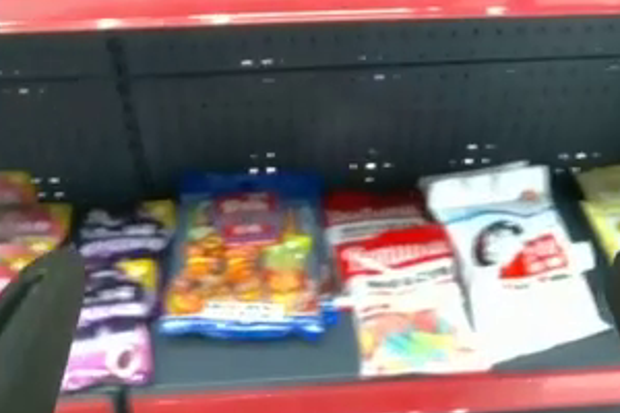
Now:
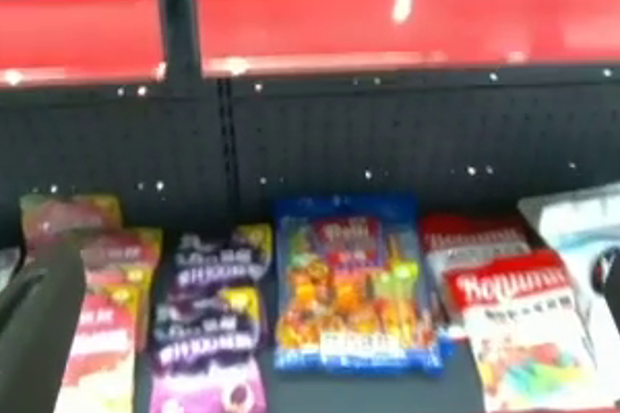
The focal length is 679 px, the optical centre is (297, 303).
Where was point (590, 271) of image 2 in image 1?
[473, 243]
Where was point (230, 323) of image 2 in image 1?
[126, 292]
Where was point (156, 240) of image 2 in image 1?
[65, 215]
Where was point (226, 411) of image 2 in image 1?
[111, 374]
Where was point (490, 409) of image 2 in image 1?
[365, 373]
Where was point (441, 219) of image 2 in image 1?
[343, 196]
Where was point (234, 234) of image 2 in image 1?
[138, 209]
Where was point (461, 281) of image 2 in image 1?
[348, 253]
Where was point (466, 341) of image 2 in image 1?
[349, 309]
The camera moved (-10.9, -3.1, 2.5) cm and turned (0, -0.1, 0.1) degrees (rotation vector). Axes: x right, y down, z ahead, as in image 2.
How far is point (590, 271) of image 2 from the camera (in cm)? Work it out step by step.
In image 1: (473, 243)
Lens distortion: small
Corrected for the turn = (473, 243) rotated by (0, 0.1, -0.1) degrees = (474, 243)
Parallax in x = 474 - 590 = -116 px
Pixels from centre = 474 - 297 = 177 px
Depth = (focal length * move right - pixels from centre * move ahead) / parallax = (679 * (-10.9) - 177 * 2.5) / (-116) = (-7401.1 - 442.5) / (-116) = -7843.6 / (-116) = 67.6 cm
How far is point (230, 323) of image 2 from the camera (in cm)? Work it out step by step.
In image 1: (126, 292)
Lens distortion: small
Corrected for the turn = (126, 292) rotated by (0, 0.1, -0.1) degrees = (127, 292)
Parallax in x = 127 - 230 = -103 px
Pixels from centre = 127 - 297 = -170 px
Depth = (focal length * move right - pixels from centre * move ahead) / parallax = (679 * (-10.9) - (-170) * 2.5) / (-103) = (-7401.1 - (-425)) / (-103) = -6976.1 / (-103) = 67.7 cm
